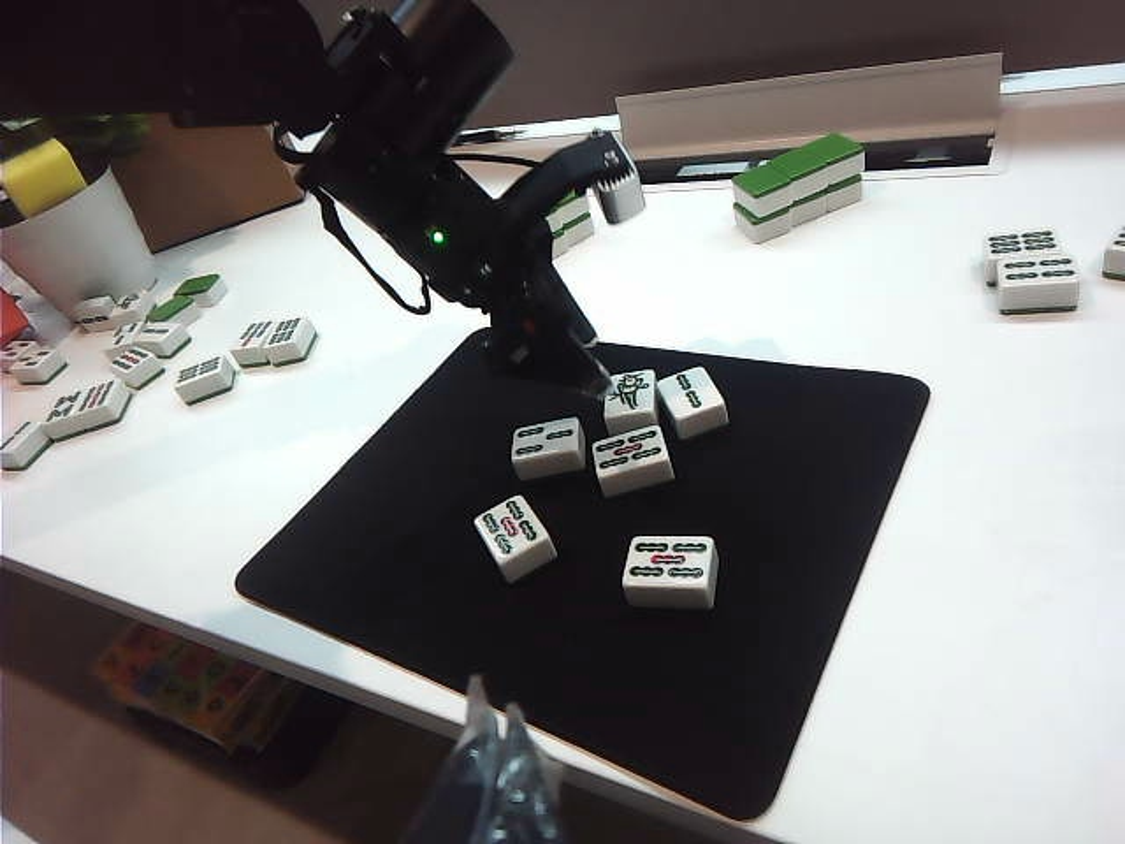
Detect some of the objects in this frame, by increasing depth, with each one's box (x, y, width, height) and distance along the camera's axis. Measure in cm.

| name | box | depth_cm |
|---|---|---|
| white mahjong tile | [622, 536, 97, 72] | 39.8 |
| white mahjong tile | [473, 496, 84, 88] | 44.4 |
| white mahjong tile | [592, 426, 83, 72] | 46.8 |
| white mahjong tile | [657, 367, 72, 73] | 48.7 |
| white mahjong tile | [997, 251, 82, 64] | 48.9 |
| black square mat | [237, 332, 691, 487] | 49.4 |
| white mahjong tile | [512, 417, 73, 63] | 49.6 |
| white mahjong tile | [603, 369, 54, 65] | 50.6 |
| white mahjong tile | [174, 355, 62, 49] | 71.1 |
| white mahjong tile | [264, 316, 52, 50] | 71.6 |
| white mahjong tile | [0, 422, 51, 49] | 72.0 |
| white mahjong tile | [44, 378, 88, 63] | 72.5 |
| white mahjong tile | [230, 320, 44, 47] | 73.2 |
| white mahjong tile | [109, 346, 54, 43] | 76.8 |
| white mahjong tile | [132, 322, 58, 37] | 80.3 |
| yellow block | [0, 139, 86, 79] | 83.9 |
| white mahjong tile | [11, 346, 56, 39] | 84.3 |
| white plant pot | [0, 169, 156, 147] | 88.4 |
| red object | [0, 290, 28, 56] | 92.3 |

